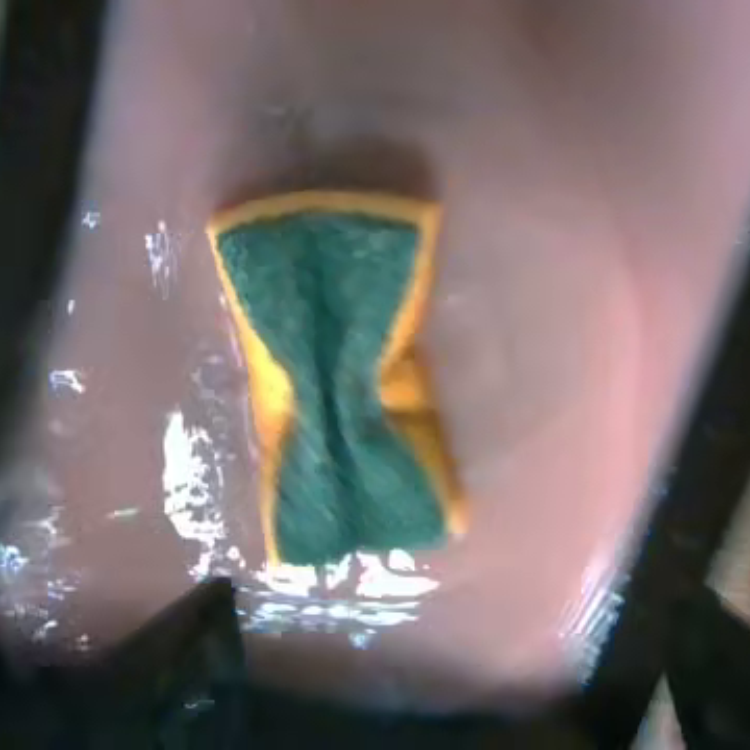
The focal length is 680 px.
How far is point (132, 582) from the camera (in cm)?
19.0
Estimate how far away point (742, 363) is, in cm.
19.3
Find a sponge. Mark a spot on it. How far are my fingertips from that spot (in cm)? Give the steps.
Where the fingertips would meet: pixel (447, 616), depth ≈ 9.5 cm
Sponge: pixel (336, 376), depth ≈ 15.8 cm
Forward = object depth − fingertip depth = 15.8 − 9.5 = 6.3 cm
Right of the fingertips ≈ -2.6 cm
Down from the fingertips ≈ -3.4 cm
Distance = √(forward² + right² + down²) = √(6.3² + (-2.6)² + (-3.4)²) = 7.6 cm
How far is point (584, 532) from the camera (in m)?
0.210
